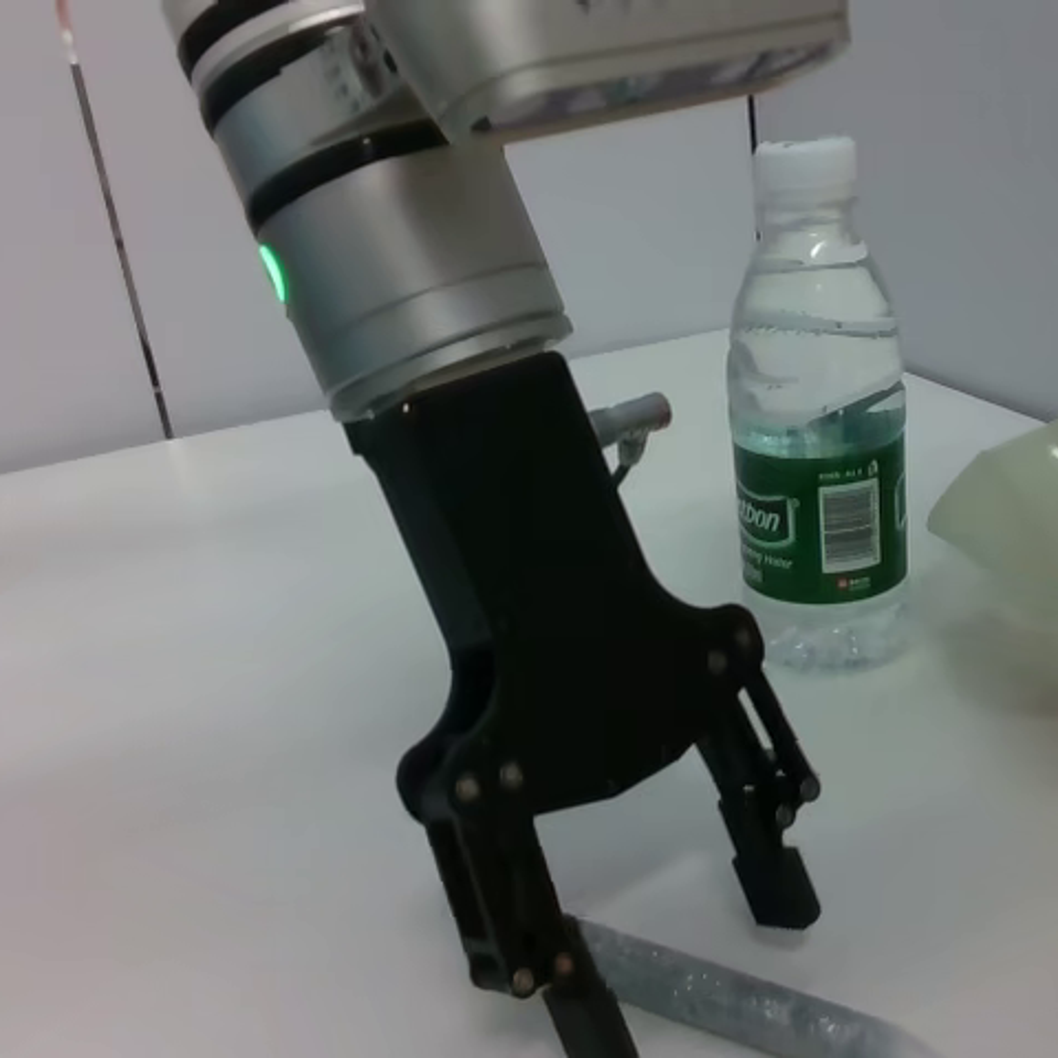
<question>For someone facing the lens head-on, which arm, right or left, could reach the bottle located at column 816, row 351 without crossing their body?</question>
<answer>left</answer>
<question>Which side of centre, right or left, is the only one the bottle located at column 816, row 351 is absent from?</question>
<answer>left</answer>
